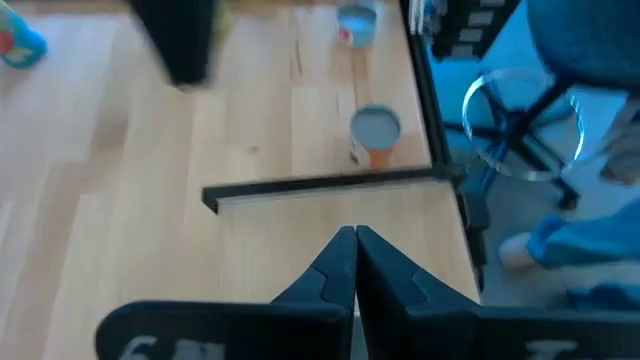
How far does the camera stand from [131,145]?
1.486 ft

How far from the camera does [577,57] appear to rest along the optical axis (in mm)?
739

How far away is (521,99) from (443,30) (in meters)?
0.948

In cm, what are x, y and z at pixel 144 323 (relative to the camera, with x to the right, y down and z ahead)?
(-2.0, 1.5, 3.5)

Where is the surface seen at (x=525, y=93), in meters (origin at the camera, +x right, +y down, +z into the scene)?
(0.886, -0.393, 1.400)

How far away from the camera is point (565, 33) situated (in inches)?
29.90

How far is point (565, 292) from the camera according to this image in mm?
1126

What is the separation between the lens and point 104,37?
524mm

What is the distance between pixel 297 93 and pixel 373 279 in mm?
442

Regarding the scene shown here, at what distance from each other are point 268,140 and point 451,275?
0.997 feet

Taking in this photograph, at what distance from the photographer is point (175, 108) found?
0.475 m

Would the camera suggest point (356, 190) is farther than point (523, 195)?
No

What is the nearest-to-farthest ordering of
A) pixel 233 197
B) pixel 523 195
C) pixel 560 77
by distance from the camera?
pixel 233 197, pixel 560 77, pixel 523 195

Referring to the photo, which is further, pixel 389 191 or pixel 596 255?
pixel 596 255

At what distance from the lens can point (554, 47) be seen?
767mm

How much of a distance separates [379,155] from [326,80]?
167mm

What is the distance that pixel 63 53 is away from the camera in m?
0.511
